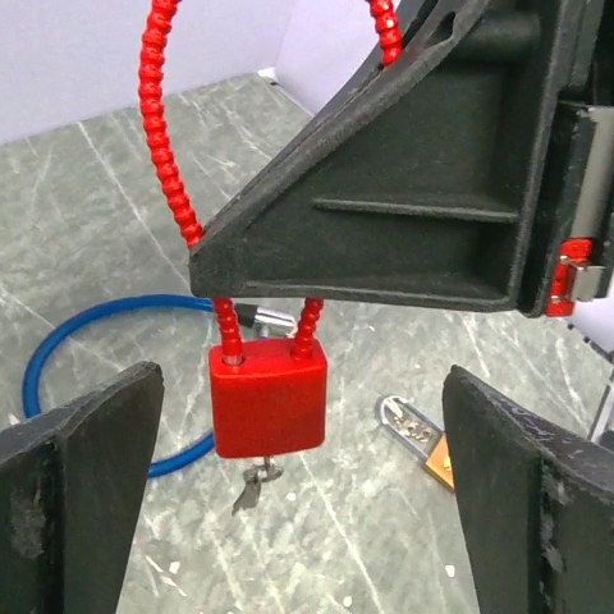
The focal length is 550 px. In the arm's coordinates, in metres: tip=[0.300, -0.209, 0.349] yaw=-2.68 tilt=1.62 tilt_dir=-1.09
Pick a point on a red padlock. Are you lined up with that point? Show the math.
Red padlock: pixel (266, 406)
Going straight down, the gripper lands at: (296, 384)
Offset right in the picture ≈ -0.005 m
Offset up in the picture ≈ -0.004 m
Picture right, in the arm's axes = (cos(yaw), sin(yaw)) = (cos(-2.68), sin(-2.68)) = (-0.895, -0.445)
Picture up, in the arm's axes = (-sin(yaw), cos(yaw)) = (0.445, -0.895)
Move = offset right · picture right + offset up · picture up = -0.005 · (-0.895, -0.445) + (-0.004) · (0.445, -0.895) = (0.003, 0.006) m
Goal = tip + move = (0.300, -0.209) + (0.003, 0.006) = (0.303, -0.203) m
Distance to move = √(0.003² + 0.006²) = 0.007 m
Lined up (within 0.02 m)? 0.007 < 0.02, so yes
